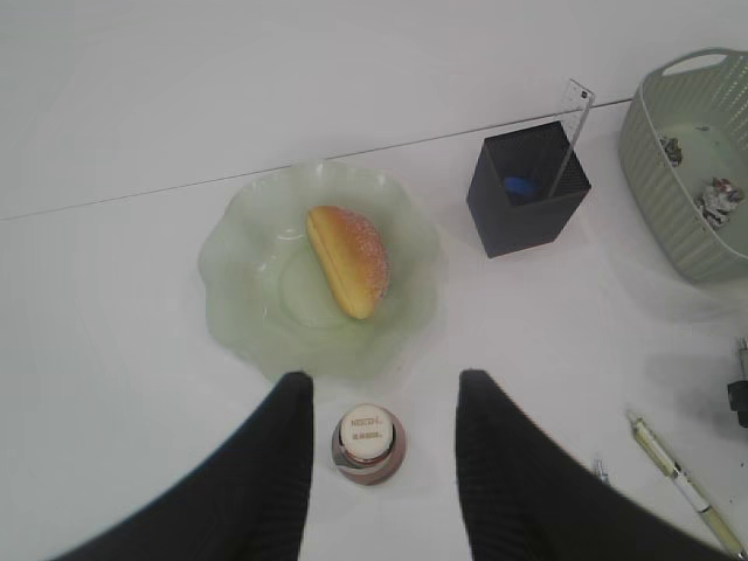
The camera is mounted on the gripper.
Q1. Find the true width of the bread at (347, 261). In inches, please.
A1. 2.2 inches

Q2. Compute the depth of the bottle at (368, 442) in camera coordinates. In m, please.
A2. 0.349 meters

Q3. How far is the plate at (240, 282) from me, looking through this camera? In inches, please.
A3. 20.9 inches

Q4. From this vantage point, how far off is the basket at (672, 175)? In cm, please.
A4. 50.6 centimeters

